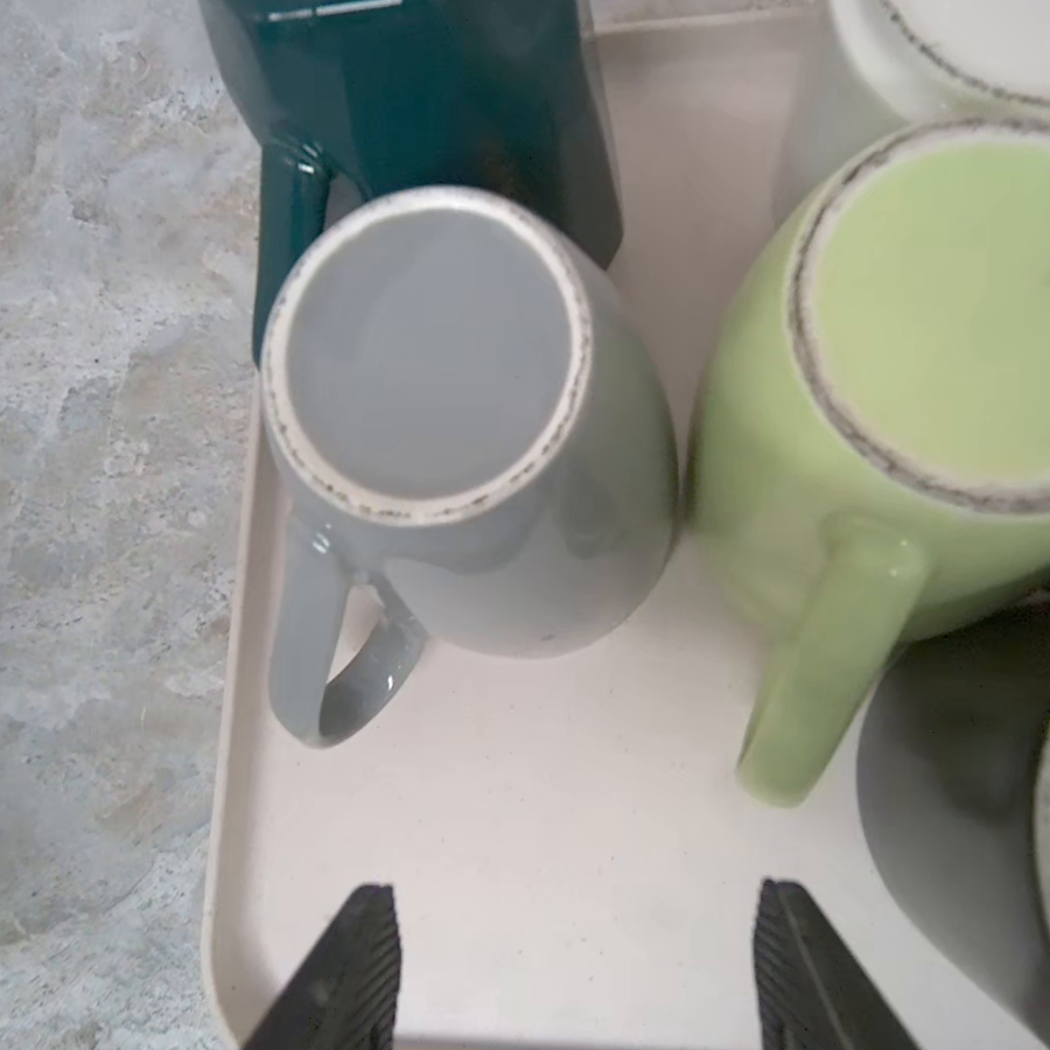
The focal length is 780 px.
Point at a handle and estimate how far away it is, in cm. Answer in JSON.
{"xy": [826, 663], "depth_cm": 13.1}
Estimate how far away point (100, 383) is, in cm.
26.0
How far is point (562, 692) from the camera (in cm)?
21.5
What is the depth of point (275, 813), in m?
0.218
